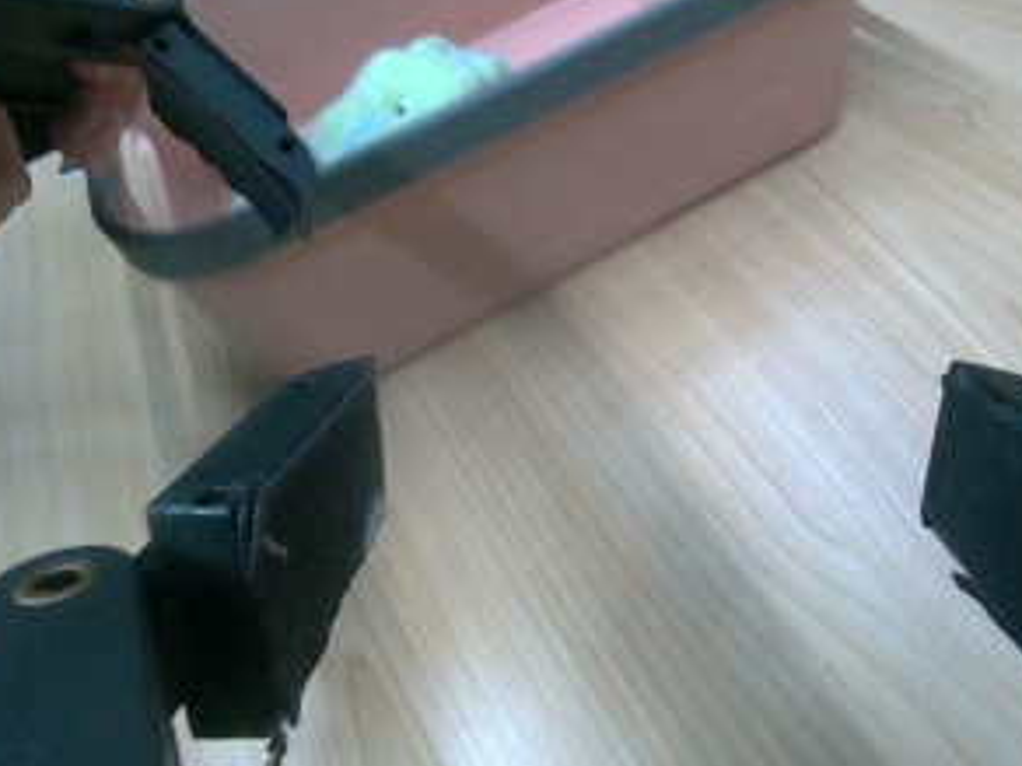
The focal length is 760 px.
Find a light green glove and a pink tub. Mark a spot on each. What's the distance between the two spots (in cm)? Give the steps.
Light green glove: pixel (414, 78), depth ≈ 29.0 cm
Pink tub: pixel (677, 50), depth ≈ 22.8 cm
Offset in the image plane ≈ 9.3 cm
Depth offset = 29.0 - 22.8 = 6.2 cm
Straight-line distance = √(offset in the image plane² + depth offset²) = √(9.3² + 6.2²) = 11.2 cm
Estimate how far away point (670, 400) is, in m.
0.244
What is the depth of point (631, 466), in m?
0.233
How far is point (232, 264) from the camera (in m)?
0.207
